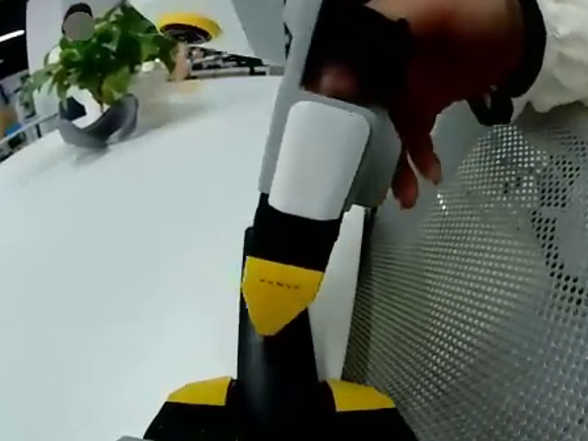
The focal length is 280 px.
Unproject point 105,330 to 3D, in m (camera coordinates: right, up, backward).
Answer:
(-0.122, -0.069, -0.139)

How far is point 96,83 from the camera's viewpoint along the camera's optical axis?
412mm

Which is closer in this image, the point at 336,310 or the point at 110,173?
the point at 336,310

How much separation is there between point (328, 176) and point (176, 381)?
12.9 centimetres

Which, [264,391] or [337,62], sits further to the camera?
[264,391]

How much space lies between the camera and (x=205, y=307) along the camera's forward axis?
0.530 ft

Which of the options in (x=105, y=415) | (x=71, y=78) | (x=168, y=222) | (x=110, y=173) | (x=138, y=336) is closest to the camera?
(x=105, y=415)

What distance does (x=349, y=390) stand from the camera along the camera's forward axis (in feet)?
0.291

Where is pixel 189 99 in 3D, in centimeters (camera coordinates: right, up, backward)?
(-30.7, 36.8, -73.3)

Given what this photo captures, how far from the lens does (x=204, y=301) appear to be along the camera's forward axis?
166 mm

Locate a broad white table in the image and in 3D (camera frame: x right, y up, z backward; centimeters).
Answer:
[72, 285], at (-17.7, -4.9, -16.5)

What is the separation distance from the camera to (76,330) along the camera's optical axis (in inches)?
5.29

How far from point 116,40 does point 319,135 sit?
0.549m

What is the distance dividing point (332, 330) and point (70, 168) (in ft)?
1.642

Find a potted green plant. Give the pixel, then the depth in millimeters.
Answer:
[105, 59], 385 millimeters

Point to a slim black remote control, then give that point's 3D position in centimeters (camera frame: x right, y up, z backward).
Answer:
(272, 357), at (-0.9, -5.8, -10.7)

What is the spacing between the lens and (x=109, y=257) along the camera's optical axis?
0.638 feet

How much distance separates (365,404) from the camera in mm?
78

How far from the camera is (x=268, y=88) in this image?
0.883 metres

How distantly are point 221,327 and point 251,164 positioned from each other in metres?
0.228
